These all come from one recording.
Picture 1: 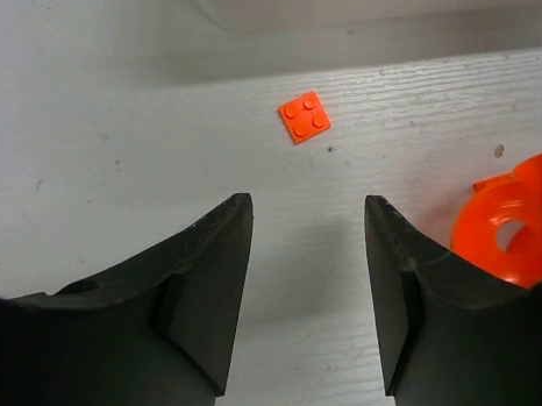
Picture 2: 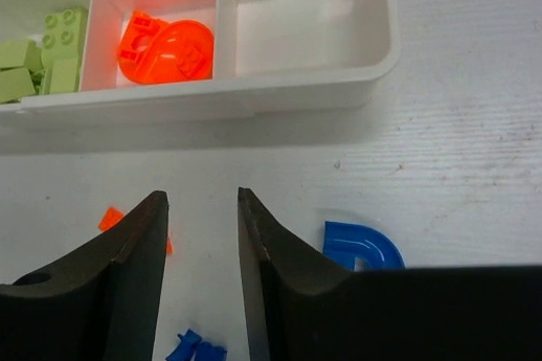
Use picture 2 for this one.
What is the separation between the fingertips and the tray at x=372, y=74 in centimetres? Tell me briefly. Around 8.9 centimeters to the tray at x=372, y=74.
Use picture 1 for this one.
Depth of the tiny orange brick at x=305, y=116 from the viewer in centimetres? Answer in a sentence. It's about 17.9 centimeters away.
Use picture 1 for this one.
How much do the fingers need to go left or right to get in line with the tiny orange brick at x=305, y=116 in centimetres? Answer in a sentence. That's 0.5 centimeters to the left.
